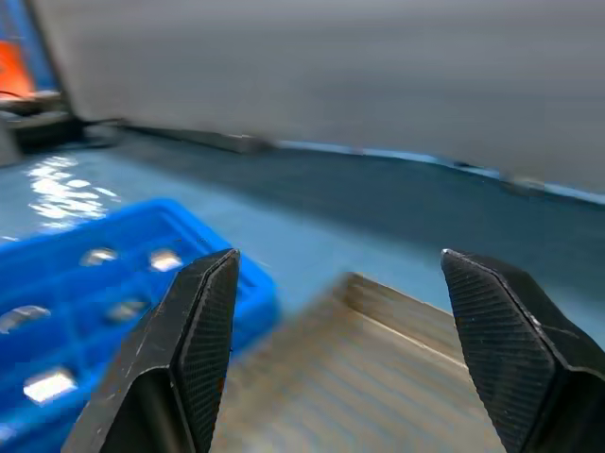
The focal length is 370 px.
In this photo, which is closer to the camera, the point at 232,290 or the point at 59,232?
the point at 232,290

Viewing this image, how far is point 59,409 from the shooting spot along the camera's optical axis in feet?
0.595

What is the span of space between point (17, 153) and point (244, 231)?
2.133 ft

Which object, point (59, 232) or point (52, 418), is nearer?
point (52, 418)

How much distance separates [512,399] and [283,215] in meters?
0.414

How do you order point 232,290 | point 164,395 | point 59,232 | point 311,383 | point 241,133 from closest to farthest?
point 164,395
point 232,290
point 311,383
point 59,232
point 241,133

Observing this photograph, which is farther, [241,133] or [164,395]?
[241,133]

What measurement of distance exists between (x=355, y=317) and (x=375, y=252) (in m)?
0.099

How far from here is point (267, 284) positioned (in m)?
0.259

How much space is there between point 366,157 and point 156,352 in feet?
2.092

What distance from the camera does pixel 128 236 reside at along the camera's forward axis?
382mm

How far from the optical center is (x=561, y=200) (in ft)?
1.552

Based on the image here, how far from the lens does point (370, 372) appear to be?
0.865 ft

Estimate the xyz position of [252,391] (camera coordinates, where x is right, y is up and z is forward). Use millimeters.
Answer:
(-29, -109, 247)

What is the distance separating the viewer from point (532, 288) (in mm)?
74

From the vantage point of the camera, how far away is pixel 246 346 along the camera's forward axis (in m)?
0.245

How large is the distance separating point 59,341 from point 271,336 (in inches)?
6.15

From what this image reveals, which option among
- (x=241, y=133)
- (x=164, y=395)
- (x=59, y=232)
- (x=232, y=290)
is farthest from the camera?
(x=241, y=133)

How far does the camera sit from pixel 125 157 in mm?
784

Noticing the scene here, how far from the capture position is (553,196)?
483mm

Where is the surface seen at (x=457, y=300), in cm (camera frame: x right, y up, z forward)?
(4.2, -1.9, 9.7)

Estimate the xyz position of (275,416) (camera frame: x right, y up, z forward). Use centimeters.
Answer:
(-1.3, -12.1, 23.7)
